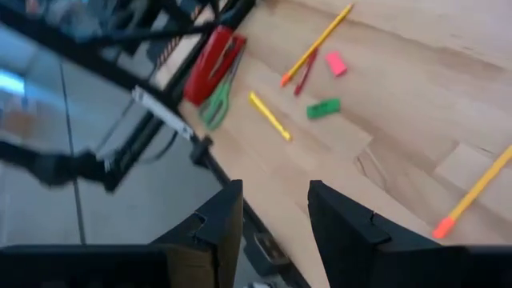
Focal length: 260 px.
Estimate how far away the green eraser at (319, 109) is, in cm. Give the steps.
True size ≈ 5.0 cm
Opposite edges: (307, 114), (340, 103)
Apparent size = sqrt((340 - 307)^2 + (114 - 103)^2) = 35 px
Depth = focal length * true size / apparent size = 260 * 5.0 / 35 = 37.1 cm
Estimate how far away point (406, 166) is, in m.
0.307
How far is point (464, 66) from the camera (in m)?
0.307
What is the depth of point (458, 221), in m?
0.264
